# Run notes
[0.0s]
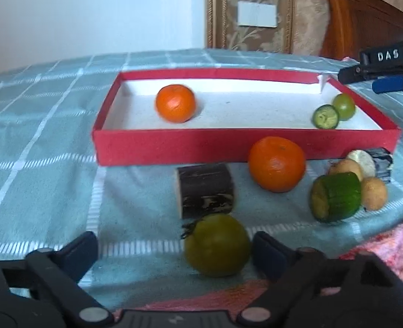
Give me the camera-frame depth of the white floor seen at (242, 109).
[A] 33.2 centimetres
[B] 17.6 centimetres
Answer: [A] 33.2 centimetres
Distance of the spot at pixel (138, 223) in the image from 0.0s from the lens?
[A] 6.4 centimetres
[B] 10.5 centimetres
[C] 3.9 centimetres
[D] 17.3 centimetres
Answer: [D] 17.3 centimetres
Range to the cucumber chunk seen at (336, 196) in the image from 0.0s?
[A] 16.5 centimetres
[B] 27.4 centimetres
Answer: [A] 16.5 centimetres
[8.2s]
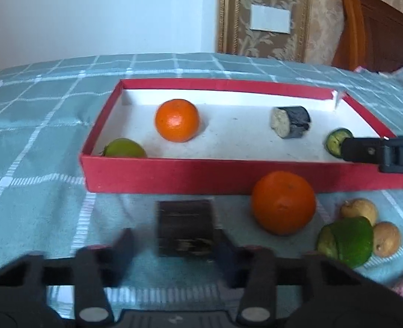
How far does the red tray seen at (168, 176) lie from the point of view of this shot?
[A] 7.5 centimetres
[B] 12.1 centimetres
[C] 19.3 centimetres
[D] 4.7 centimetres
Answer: [C] 19.3 centimetres
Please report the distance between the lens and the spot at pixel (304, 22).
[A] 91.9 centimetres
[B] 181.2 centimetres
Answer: [A] 91.9 centimetres
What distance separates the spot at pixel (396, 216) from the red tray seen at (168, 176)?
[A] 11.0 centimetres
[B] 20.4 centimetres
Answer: [B] 20.4 centimetres
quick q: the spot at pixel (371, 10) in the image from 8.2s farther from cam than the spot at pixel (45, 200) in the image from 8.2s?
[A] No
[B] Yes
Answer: [B] Yes
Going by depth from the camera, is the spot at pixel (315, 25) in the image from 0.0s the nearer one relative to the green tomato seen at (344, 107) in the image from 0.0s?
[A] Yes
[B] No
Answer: [B] No
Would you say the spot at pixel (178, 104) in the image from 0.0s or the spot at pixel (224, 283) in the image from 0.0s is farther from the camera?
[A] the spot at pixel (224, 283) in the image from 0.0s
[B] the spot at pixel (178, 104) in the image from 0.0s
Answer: [B] the spot at pixel (178, 104) in the image from 0.0s
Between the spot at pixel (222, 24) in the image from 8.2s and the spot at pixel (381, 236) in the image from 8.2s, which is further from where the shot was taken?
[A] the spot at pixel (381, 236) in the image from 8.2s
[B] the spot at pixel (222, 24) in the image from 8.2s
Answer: [B] the spot at pixel (222, 24) in the image from 8.2s
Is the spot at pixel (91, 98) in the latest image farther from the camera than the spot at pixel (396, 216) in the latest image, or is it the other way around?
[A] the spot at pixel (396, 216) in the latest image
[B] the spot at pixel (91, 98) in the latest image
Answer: [B] the spot at pixel (91, 98) in the latest image
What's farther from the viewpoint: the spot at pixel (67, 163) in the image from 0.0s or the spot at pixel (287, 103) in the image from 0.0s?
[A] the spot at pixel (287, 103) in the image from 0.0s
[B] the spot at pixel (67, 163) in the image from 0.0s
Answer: [A] the spot at pixel (287, 103) in the image from 0.0s
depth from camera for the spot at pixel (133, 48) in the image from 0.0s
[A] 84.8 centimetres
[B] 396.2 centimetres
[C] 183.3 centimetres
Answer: [A] 84.8 centimetres
